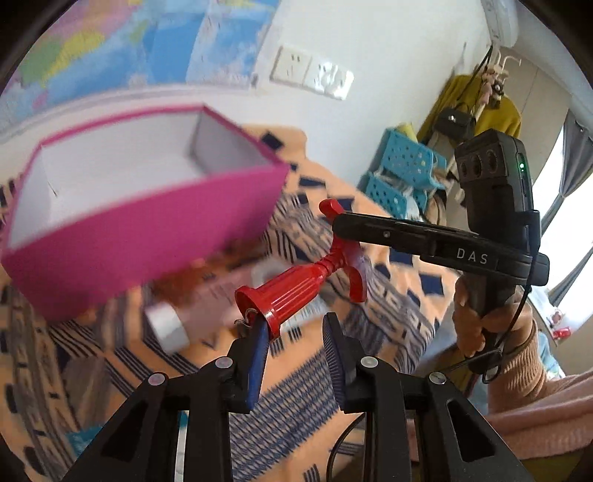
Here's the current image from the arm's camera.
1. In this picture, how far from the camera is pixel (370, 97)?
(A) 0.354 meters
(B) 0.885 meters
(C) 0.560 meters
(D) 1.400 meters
(C)
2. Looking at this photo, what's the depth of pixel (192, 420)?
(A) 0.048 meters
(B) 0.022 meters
(A)
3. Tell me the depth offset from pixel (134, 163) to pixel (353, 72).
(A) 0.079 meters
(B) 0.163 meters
(B)
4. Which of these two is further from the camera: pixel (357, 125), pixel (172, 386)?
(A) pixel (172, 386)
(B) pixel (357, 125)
(B)
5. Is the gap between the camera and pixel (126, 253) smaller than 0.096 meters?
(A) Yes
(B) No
(B)
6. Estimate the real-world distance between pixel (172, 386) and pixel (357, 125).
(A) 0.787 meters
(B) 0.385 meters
(A)
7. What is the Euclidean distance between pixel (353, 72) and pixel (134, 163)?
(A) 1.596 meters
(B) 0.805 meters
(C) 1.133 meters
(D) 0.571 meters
(D)
